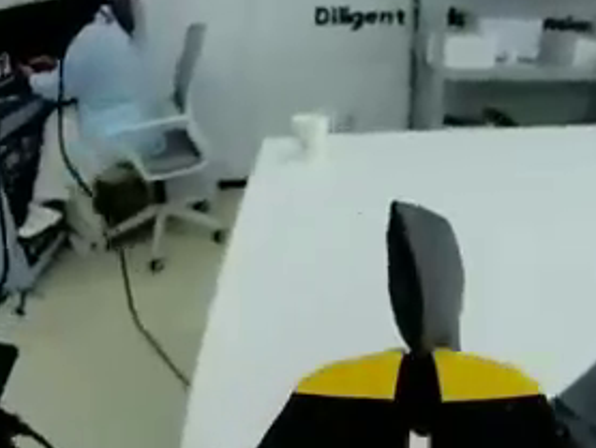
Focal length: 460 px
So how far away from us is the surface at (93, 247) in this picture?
The camera is 210.3 cm from the surface at (93, 247).
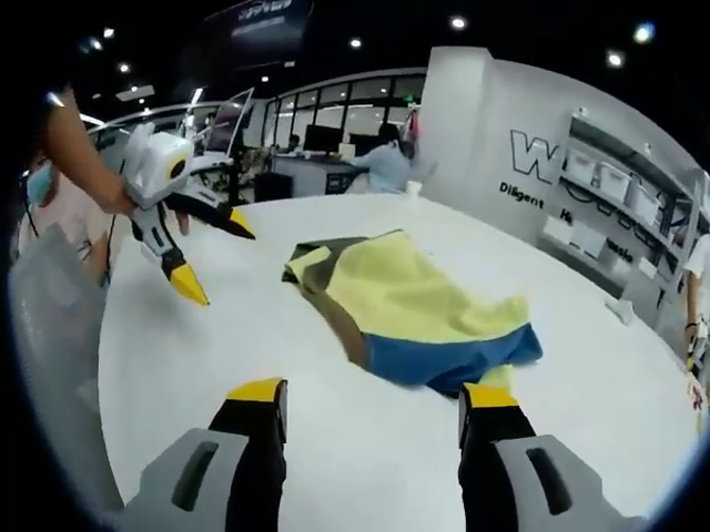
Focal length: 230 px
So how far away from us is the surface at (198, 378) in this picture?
The camera is 15.9 cm from the surface at (198, 378).
